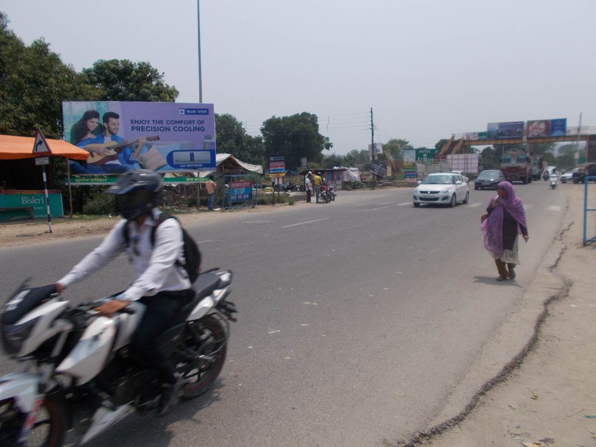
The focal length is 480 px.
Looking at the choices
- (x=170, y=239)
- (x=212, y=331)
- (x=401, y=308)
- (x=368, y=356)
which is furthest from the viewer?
(x=401, y=308)

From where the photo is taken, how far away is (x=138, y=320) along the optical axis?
297cm

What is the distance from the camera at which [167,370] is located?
3.11 m

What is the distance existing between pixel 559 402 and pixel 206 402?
9.02 ft

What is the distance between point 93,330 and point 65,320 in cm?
17

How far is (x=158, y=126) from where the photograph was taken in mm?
21500

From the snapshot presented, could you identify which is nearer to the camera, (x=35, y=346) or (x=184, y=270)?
(x=35, y=346)

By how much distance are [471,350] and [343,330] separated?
1.32m

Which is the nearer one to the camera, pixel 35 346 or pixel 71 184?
pixel 35 346

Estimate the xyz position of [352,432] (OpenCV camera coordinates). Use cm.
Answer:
(37, 142, 324)

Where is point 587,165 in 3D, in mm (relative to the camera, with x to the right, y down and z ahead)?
(28800, -5731, 47113)

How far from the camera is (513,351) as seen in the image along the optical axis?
465 centimetres

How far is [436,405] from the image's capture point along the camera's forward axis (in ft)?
11.9

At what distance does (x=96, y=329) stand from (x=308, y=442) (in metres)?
1.52

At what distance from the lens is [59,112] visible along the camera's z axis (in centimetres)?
2115

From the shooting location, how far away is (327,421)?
3367 millimetres

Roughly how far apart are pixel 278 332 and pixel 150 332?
231cm

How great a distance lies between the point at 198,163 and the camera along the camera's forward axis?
22.3 m

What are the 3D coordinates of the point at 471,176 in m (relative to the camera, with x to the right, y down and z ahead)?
(22.37, -6.05, 61.13)

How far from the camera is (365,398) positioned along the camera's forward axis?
12.2ft

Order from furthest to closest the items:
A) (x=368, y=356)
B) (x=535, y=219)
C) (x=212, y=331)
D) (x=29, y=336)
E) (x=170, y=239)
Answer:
(x=535, y=219) → (x=368, y=356) → (x=212, y=331) → (x=170, y=239) → (x=29, y=336)

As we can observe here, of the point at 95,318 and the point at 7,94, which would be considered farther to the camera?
the point at 7,94

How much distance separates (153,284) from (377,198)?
27407 millimetres
